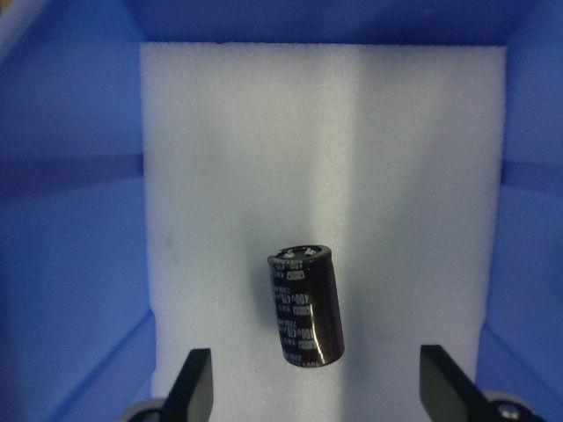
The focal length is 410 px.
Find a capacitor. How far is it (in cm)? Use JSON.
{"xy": [302, 270], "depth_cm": 18.3}
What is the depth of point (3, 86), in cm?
11.7
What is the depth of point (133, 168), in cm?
19.7
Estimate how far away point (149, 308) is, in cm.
21.9
